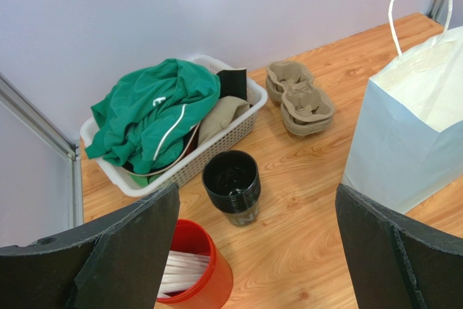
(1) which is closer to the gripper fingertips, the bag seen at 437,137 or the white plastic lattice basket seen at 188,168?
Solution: the bag
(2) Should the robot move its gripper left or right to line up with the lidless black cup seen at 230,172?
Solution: left
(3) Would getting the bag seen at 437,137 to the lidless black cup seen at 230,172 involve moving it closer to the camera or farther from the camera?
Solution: farther
